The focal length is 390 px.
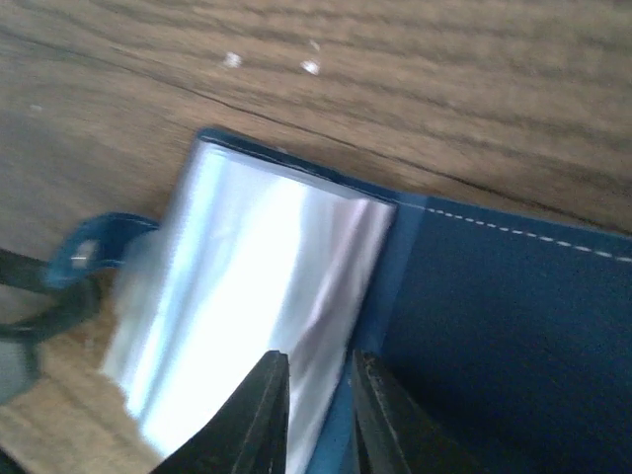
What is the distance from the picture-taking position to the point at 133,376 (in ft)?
0.433

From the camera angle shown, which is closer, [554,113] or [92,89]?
[554,113]

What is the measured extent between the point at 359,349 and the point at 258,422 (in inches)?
2.20

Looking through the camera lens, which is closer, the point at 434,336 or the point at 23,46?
the point at 434,336

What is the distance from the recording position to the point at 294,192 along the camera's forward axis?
0.107m

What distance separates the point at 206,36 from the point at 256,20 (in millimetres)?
22

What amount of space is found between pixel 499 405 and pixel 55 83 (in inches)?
8.77

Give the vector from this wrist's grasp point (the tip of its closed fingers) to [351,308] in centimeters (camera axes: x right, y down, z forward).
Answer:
(0.9, -1.4, 1.7)

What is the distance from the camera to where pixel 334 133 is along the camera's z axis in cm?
12.9

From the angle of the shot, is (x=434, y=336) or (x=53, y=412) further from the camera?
(x=53, y=412)

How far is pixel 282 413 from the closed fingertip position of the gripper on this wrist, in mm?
14

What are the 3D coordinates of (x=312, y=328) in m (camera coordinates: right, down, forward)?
(0.000, 0.025, 0.107)

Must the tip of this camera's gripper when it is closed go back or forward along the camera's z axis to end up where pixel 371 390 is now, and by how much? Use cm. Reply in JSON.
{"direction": "back", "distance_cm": 2.0}

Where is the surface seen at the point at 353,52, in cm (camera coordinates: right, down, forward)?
(1.3, -6.2, 12.8)

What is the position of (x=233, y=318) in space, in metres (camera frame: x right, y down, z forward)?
(-0.024, 0.024, 0.114)

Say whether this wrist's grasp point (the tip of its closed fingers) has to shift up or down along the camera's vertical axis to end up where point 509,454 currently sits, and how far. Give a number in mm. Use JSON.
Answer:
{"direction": "down", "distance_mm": 22}

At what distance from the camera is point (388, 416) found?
64 millimetres

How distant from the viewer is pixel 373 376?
79mm

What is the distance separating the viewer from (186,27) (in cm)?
15.5

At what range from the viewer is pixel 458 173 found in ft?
0.373

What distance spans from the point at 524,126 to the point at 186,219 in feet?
0.348

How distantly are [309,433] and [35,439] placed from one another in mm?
138

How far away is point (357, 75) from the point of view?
12.7 centimetres

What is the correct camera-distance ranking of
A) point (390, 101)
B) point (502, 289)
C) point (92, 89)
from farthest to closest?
point (92, 89) > point (390, 101) > point (502, 289)

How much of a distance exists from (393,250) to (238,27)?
0.340 ft

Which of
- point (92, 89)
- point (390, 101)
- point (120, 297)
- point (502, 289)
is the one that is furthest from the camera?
point (92, 89)

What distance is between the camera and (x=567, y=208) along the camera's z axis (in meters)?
0.103
